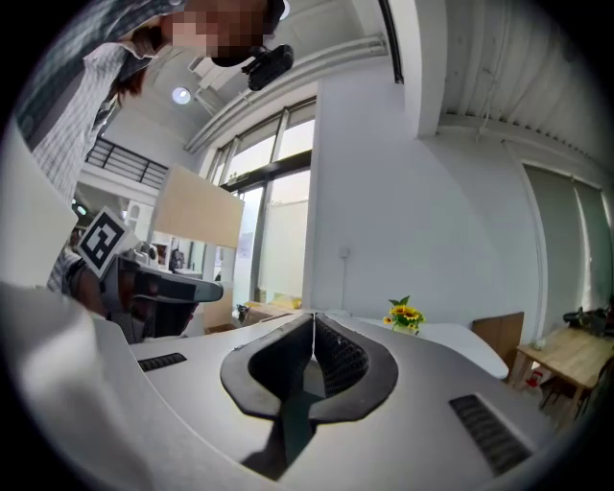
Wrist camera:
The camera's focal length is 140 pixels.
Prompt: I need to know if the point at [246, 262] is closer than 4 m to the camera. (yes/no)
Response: Yes

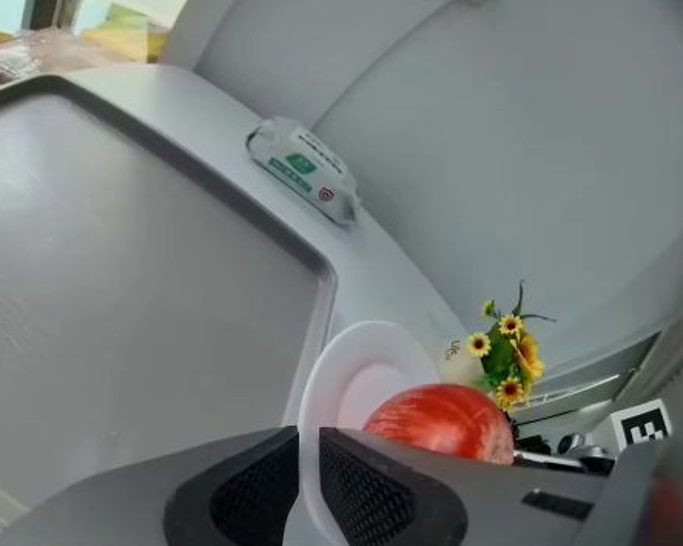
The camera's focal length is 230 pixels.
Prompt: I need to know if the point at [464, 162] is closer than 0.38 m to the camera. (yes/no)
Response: No

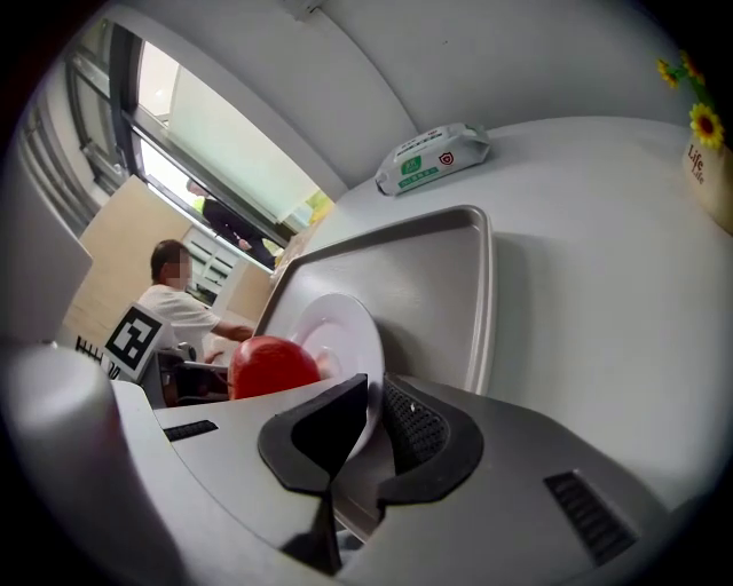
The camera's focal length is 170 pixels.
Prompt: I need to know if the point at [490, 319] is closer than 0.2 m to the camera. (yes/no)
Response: Yes

